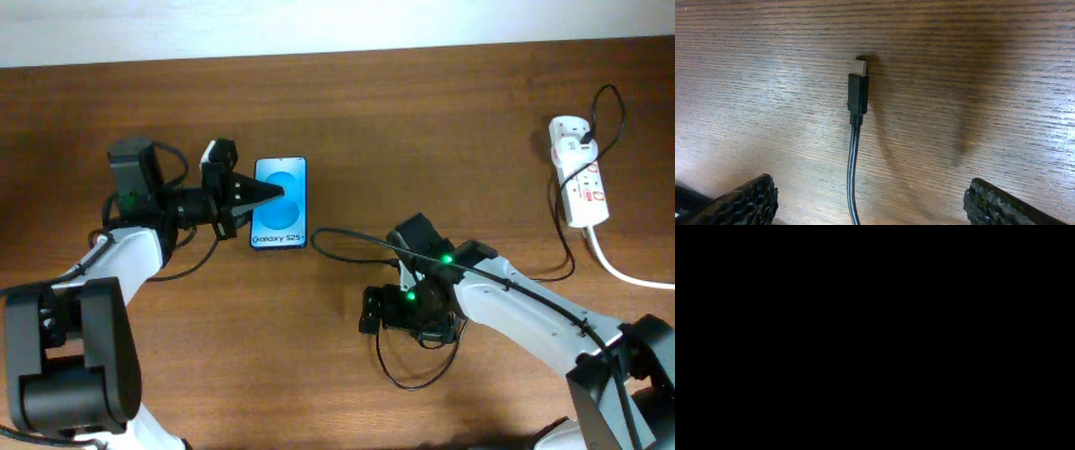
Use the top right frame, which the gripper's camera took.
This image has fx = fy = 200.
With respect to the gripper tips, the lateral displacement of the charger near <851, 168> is 12 mm to the left.
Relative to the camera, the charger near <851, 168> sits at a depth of 113 mm.
